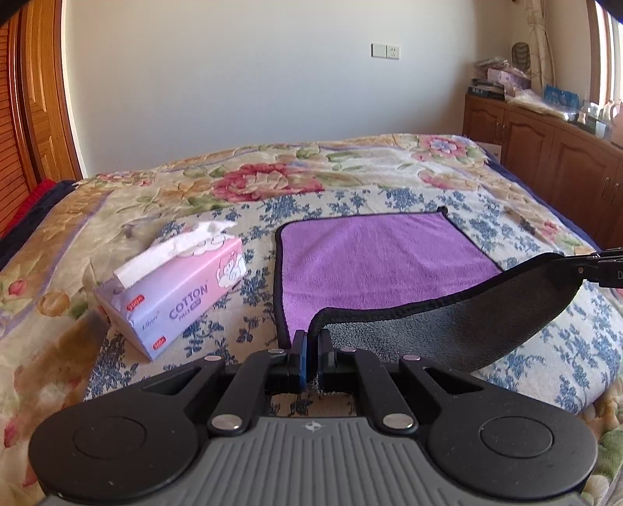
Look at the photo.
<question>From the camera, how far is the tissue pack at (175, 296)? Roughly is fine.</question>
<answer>25 centimeters</answer>
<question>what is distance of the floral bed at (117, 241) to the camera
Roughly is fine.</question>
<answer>46 centimeters</answer>
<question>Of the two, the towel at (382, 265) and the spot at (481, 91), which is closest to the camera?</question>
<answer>the towel at (382, 265)</answer>
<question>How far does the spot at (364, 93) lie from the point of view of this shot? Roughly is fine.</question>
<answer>143 centimeters</answer>
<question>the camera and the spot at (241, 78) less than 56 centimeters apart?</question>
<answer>no</answer>
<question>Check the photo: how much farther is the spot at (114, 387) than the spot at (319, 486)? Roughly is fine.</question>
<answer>17 centimeters</answer>
